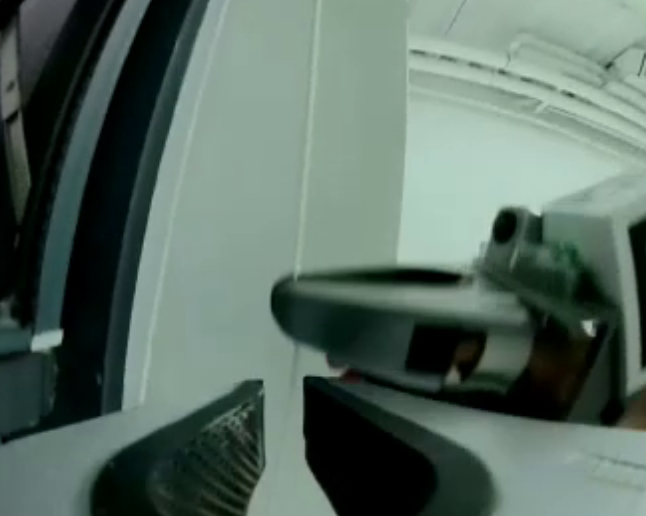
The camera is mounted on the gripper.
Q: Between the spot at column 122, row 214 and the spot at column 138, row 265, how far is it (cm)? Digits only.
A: 4.9
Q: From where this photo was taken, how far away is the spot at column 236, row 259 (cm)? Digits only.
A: 25.0
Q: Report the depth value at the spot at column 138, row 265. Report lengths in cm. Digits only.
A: 23.1
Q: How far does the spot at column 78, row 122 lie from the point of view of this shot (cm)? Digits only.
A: 16.6
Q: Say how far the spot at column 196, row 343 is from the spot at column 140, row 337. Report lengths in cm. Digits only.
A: 5.3
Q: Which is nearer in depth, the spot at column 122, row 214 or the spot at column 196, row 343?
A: spot at column 122, row 214
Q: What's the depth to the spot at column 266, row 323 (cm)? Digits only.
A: 24.9
